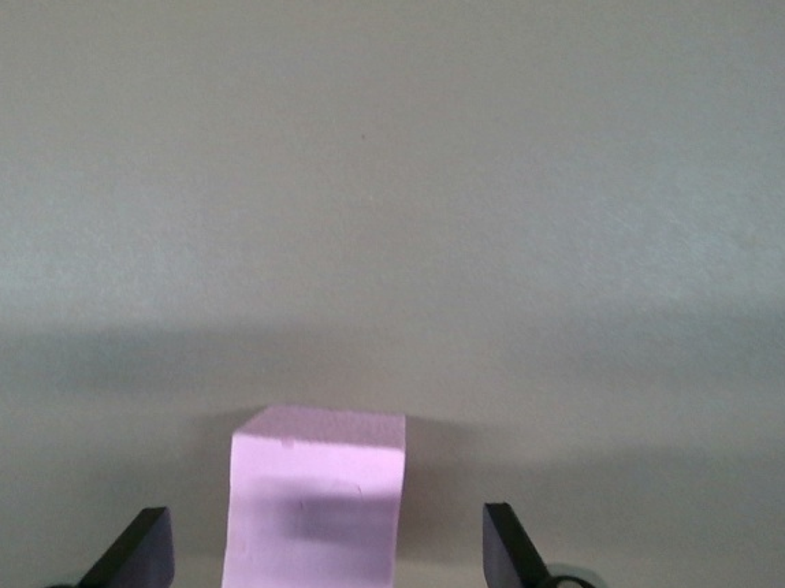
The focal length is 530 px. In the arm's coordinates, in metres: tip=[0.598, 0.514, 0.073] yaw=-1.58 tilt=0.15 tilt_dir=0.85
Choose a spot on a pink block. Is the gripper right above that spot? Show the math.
Pink block: pixel (317, 516)
Spot straight below the gripper: (337, 495)
Offset right in the image ≈ -0.006 m
Offset up in the image ≈ -0.008 m
Image right, in the arm's axes = (cos(yaw), sin(yaw)) = (cos(-1.58), sin(-1.58)) = (-0.009, -1.000)
Image up, in the arm's axes = (-sin(yaw), cos(yaw)) = (1.000, -0.009)
Move = offset right * image right + offset up * image up = -0.006 * (-0.009, -1.000) + (-0.008) * (1.000, -0.009) = (-0.008, 0.006) m
Target = tip + move = (0.598, 0.514) + (-0.008, 0.006) = (0.590, 0.520) m
Distance to move = sqrt((-0.008)^2 + 0.006^2) = 0.010 m
Lined up (within 0.02 m)? 0.010 < 0.02, so yes
